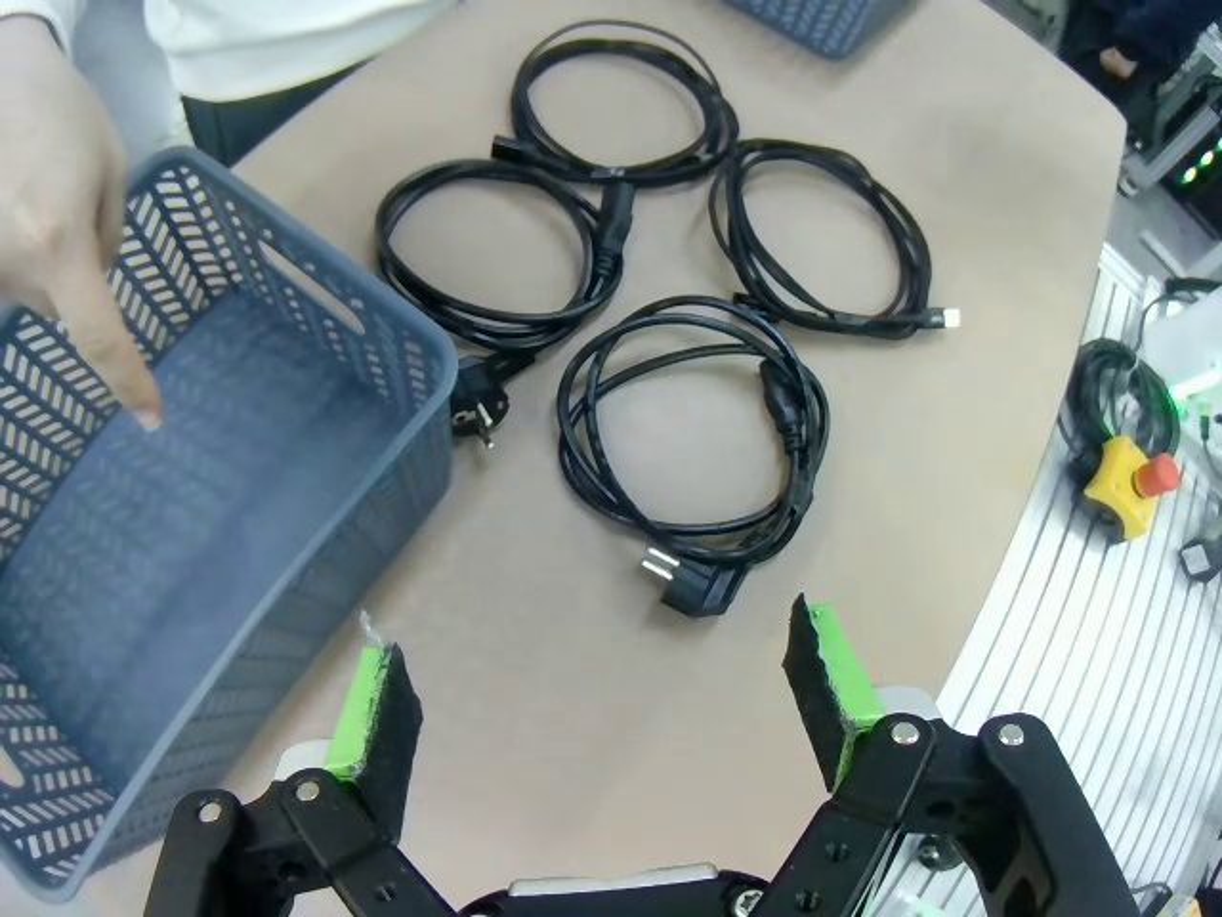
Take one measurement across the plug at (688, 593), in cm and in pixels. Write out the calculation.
Real span ~ 2.8 cm
Opposite edges: (685, 614), (695, 562)
Apparent span = sqrt((695 - 685)**2 + (614 - 562)**2) = 53 px
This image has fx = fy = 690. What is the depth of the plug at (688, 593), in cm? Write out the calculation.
Distance from the camera = focal length * real span / apparent span = 690 * 2.8 / 53 = 36.5 cm
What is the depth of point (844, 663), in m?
0.118
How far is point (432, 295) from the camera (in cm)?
38.8
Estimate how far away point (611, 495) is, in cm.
37.8
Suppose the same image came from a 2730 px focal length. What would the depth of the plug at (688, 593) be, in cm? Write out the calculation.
Distance from the camera = focal length * real span / apparent span = 2730 * 2.8 / 53 = 144.2 cm
